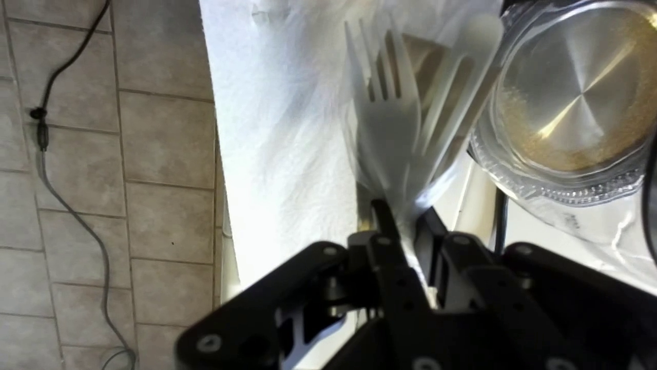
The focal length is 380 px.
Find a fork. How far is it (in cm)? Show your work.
Pixel: (386, 103)
Endpoints: (356, 112), (419, 106)
Size in pixels = √((419 - 356)² + (112 - 106)²) = 63 px
True size ≈ 3.0 cm
Distance from the camera = focal length · true size / size in pixels = 380 · 3.0 / 63 = 18.1 cm
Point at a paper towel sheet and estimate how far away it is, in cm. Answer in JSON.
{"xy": [274, 39], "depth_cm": 26.8}
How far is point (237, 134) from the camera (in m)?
0.292
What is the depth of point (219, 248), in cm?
139.1
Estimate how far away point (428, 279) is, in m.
0.141
